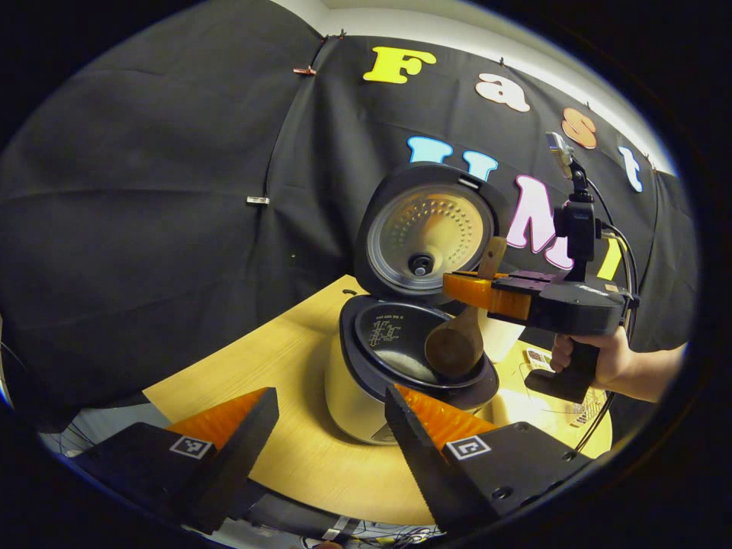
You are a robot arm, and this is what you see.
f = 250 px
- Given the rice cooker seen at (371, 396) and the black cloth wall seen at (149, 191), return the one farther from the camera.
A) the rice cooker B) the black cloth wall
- B)
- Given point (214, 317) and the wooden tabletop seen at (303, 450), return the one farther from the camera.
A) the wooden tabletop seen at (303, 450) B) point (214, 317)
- B)
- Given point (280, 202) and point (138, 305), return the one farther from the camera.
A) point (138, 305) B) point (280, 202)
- B)
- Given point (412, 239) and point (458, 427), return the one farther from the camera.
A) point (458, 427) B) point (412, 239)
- B)
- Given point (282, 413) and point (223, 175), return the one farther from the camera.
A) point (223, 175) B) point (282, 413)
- A)
